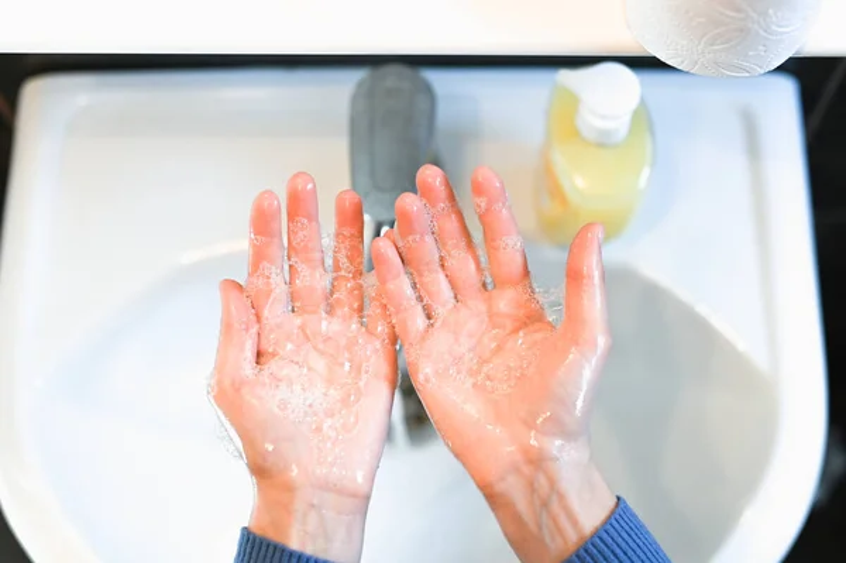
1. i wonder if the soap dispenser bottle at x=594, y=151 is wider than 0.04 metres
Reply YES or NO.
YES.
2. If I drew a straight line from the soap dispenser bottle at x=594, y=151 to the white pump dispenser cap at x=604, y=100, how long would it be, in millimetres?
Around 43 millimetres, point to point.
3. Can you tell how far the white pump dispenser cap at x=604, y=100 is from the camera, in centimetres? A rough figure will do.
That's 92 centimetres.
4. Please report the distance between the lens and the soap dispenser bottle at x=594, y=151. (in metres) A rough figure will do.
The soap dispenser bottle at x=594, y=151 sits about 0.96 metres away.
